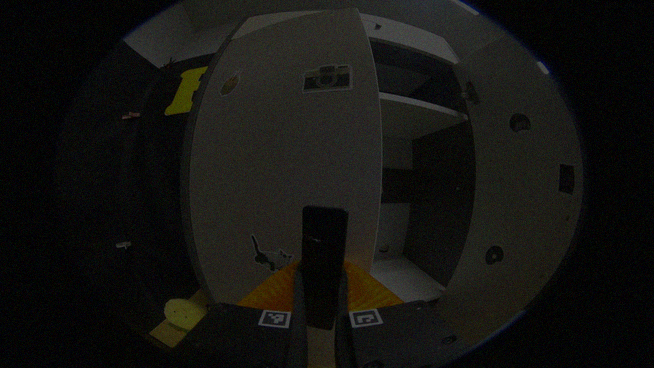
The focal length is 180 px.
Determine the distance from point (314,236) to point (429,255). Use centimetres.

45.6 cm

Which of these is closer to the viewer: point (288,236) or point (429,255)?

point (288,236)

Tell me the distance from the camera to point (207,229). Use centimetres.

20.8 cm

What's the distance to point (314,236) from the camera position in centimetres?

11.9 cm

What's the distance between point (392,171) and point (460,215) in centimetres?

28.9 cm

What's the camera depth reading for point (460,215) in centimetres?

31.0 cm

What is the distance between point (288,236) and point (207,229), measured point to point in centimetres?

13.2 cm

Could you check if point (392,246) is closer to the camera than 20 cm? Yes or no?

no

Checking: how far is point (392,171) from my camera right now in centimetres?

55.7 cm

